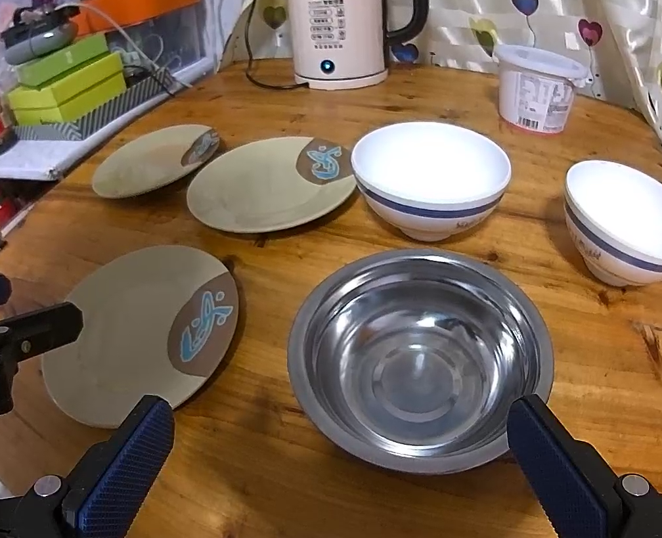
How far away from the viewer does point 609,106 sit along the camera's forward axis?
0.511 m

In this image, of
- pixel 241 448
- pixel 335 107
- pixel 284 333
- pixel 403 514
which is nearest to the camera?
pixel 403 514

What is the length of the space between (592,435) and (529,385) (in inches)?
2.39

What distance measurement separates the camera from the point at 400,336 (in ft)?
0.752

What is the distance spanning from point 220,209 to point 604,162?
1.030 feet

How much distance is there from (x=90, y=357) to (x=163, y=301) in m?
0.066

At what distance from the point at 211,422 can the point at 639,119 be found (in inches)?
28.18

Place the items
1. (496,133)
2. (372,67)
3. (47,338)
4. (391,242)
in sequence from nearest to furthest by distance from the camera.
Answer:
(47,338)
(391,242)
(496,133)
(372,67)

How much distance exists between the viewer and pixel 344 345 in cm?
21.4

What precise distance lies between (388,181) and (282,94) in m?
0.342

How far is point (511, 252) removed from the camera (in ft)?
0.914

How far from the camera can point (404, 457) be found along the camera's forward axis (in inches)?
5.70

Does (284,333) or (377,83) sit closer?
(284,333)

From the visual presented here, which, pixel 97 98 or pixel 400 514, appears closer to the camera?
pixel 400 514

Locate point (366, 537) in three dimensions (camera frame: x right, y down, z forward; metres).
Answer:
(0.016, 0.122, 0.155)

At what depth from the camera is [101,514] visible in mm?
61

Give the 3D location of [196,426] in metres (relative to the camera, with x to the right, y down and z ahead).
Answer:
(-0.074, 0.086, 0.201)

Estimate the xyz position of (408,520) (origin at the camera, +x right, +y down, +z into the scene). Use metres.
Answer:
(0.035, 0.116, 0.158)

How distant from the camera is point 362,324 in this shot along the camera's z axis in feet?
0.736

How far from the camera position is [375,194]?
0.250 meters

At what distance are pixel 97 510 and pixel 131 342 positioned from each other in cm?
20.1

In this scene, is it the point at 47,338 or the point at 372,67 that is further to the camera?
the point at 372,67

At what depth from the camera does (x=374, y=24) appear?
489mm
